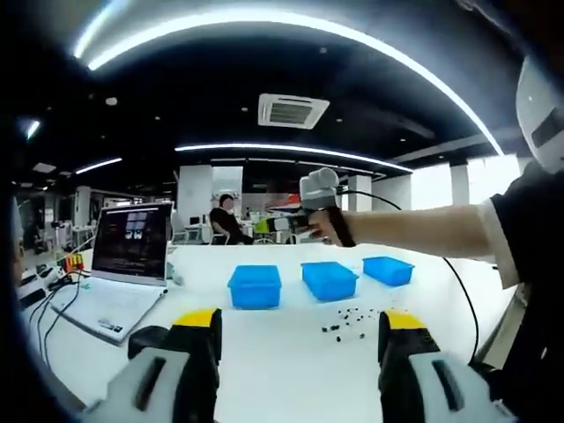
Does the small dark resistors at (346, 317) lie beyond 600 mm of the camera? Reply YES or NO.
NO
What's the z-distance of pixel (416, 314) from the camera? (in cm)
Estimated at 31.0 cm.
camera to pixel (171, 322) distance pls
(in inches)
Estimated at 10.5 in.
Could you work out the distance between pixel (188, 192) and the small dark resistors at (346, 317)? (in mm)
Around 5498 mm.
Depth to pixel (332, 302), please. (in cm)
I'd say 41.1 cm.
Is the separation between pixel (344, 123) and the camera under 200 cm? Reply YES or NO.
NO
